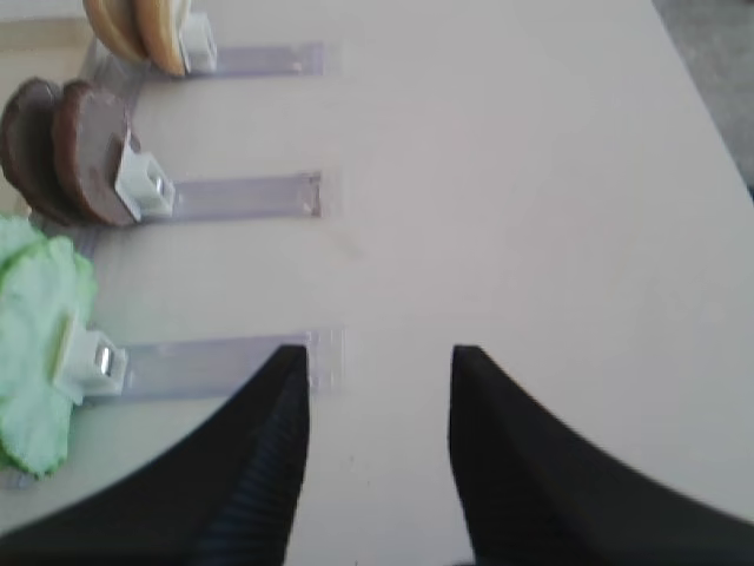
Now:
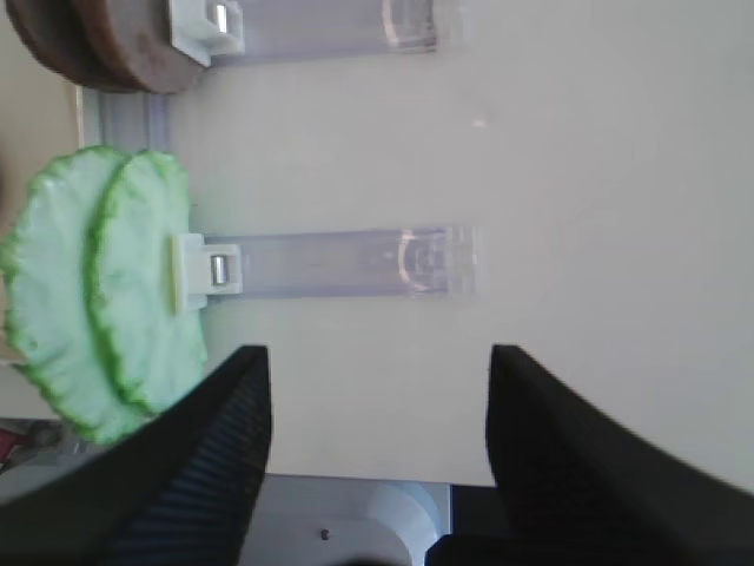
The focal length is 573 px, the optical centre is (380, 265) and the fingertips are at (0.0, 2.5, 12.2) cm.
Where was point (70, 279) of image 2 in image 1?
out of view
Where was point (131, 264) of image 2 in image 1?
[29, 303]
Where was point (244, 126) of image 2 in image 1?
[157, 265]
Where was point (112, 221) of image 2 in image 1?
[27, 258]
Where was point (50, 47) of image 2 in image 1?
[20, 165]
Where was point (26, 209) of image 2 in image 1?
out of view
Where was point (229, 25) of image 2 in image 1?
[163, 190]
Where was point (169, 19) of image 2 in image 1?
[117, 173]
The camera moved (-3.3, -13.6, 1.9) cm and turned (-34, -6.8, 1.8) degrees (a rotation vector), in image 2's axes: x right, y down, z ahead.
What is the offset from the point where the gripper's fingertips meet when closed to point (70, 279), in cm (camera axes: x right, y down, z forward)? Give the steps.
Same point in image 1: out of view, so can't triangulate
Depth ≈ 20.2 cm
Right of the camera = (x - centre x) · depth / focal length = (70 - 380) · 20.2 / 573 = -10.9 cm
Down from the camera = (y - centre y) · depth / focal length = (279 - 265) · 20.2 / 573 = 0.5 cm
From the fingertips = (right, down, depth) - fingertips = (-10.9, 0.5, 20.2) - (0.0, 2.5, 12.2) = (-10.9, -2.0, 8.0) cm
Between the fingers? no
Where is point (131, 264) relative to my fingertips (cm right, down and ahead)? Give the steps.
Same point in image 1: (29, 303)
Lens distortion: small
With the camera's turn undone = (29, 303) rotated by (34, 6.8, -1.8) degrees = (72, -47)
Shift in y = -47 - 264 = -311 px
Pixels from centre = -47 - 265 = -312 px
Depth = (focal length · move down - pixels from centre · move ahead) / shift = (573 · (-13.6) - (-312) · 1.9) / (-311) = (-7792.8 - (-592.8)) / (-311) = -7200 / (-311) = 23.2 cm
Right of the camera = (x - centre x) · depth / focal length = (131 - 380) · 23.2 / 573 = -10.1 cm
Down from the camera = (y - centre y) · depth / focal length = (264 - 265) · 23.2 / 573 = 0.0 cm
From the fingertips = (right, down, depth) - fingertips = (-10.1, 0.0, 23.2) - (0.0, 2.5, 12.2) = (-10.1, -2.5, 11.0) cm
Between the fingers? no
